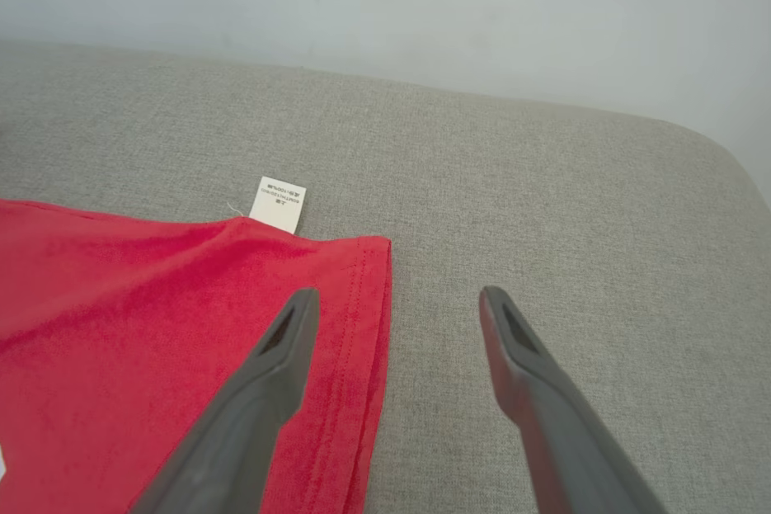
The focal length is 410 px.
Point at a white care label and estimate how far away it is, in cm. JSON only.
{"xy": [279, 196], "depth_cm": 23.1}
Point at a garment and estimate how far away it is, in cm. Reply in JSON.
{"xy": [77, 320], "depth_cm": 18.2}
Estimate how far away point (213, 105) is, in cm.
29.3
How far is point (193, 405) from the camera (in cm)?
17.3
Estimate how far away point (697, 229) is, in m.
0.287
